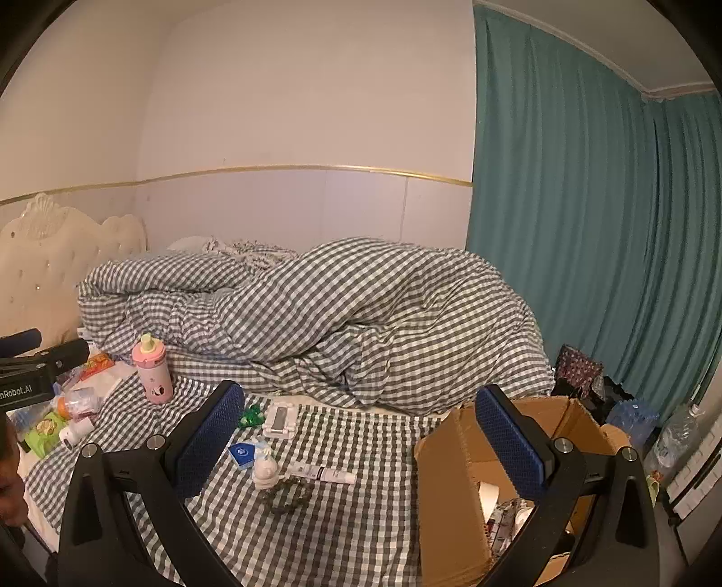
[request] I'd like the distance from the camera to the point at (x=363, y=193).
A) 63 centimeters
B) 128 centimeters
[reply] B)
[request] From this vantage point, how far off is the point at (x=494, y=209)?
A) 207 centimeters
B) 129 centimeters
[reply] B)
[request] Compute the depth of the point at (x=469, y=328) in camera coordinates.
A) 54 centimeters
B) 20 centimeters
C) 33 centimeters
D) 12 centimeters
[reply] A)
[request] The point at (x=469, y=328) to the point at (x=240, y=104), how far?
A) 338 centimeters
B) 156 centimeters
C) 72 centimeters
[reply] B)
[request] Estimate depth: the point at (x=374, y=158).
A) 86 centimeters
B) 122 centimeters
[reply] B)
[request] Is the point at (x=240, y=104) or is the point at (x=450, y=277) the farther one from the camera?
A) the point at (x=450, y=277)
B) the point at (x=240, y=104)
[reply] B)
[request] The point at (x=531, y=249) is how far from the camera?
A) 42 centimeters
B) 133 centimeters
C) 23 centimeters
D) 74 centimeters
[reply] B)
